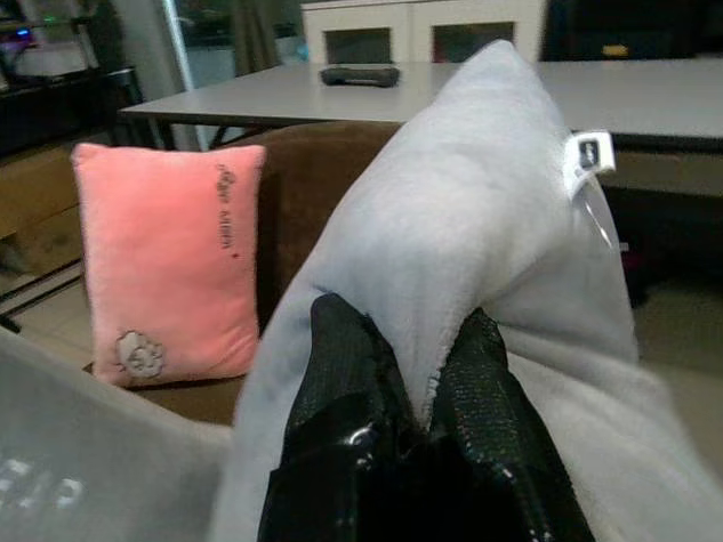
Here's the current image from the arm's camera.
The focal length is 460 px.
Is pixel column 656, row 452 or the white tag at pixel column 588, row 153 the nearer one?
pixel column 656, row 452
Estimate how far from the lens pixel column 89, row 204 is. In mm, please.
696 mm
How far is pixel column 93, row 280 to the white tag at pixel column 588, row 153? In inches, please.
28.9 in
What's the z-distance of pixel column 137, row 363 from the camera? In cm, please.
70.4 cm
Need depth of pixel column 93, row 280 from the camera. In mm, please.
697 mm
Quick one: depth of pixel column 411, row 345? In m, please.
0.067 m
